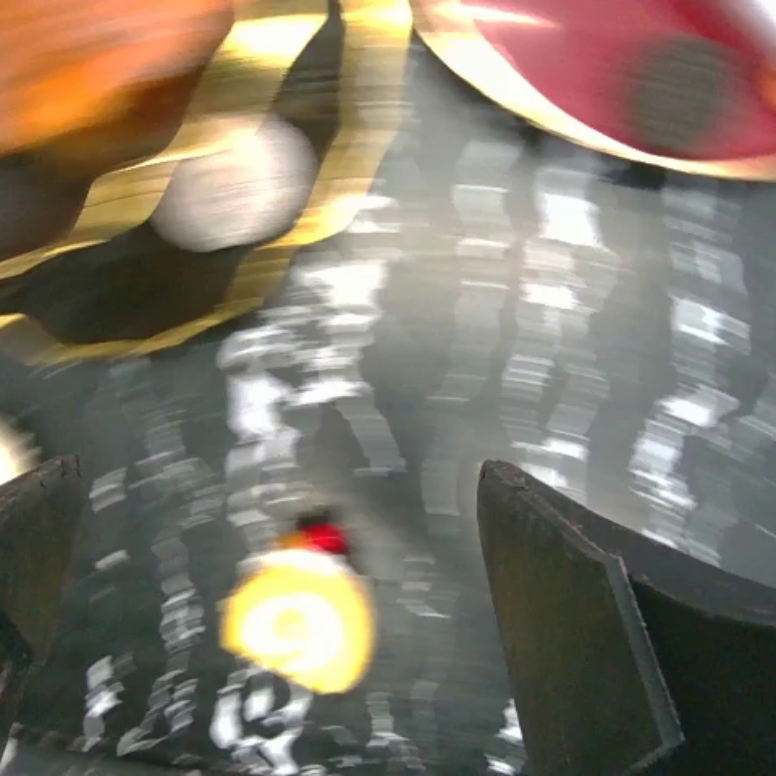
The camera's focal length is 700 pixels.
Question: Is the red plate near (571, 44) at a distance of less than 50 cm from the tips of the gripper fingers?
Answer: Yes.

